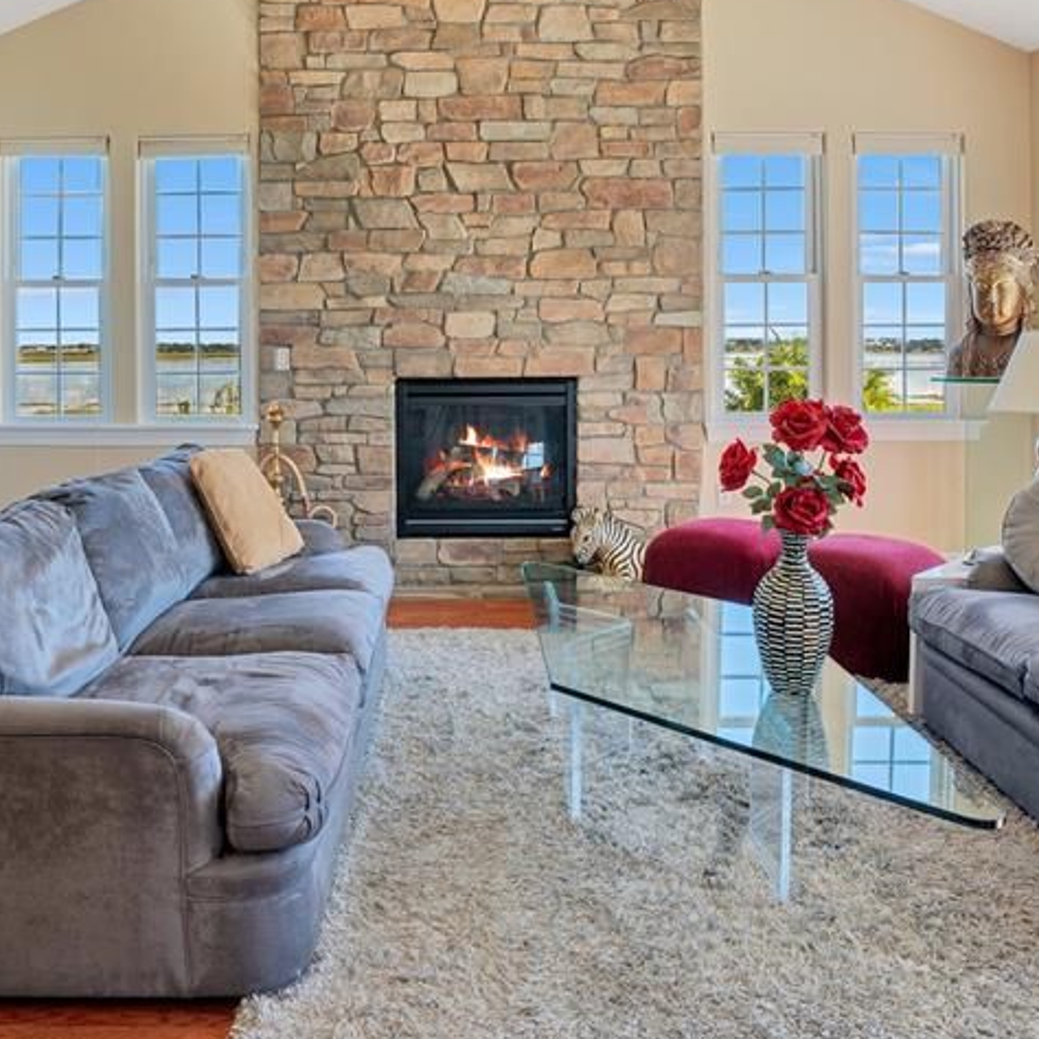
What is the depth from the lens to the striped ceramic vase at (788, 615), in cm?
265.4
